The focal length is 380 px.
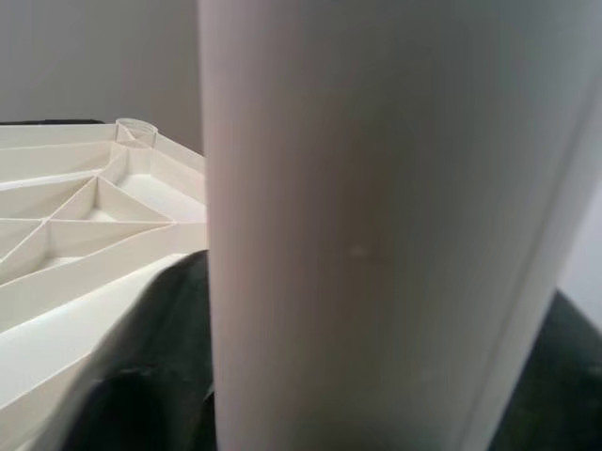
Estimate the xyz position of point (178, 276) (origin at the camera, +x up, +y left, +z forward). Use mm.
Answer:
(-10, 22, 68)

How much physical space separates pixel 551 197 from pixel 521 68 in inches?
3.22

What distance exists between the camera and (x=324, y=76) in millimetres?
49

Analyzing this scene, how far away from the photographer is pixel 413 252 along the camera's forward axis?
54mm

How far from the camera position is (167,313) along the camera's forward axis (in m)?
0.06

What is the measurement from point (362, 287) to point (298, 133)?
24 millimetres

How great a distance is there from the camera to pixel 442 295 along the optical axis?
56 millimetres

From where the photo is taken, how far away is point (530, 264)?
0.08 metres

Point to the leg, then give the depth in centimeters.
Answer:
[376, 236], 5.4 centimeters

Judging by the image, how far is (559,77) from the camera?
1.95 inches

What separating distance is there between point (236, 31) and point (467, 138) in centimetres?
3.4

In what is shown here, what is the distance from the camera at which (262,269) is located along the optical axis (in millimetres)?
59

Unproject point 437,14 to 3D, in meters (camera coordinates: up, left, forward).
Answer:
(0.024, -0.016, 0.045)

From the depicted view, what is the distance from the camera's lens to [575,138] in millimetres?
60
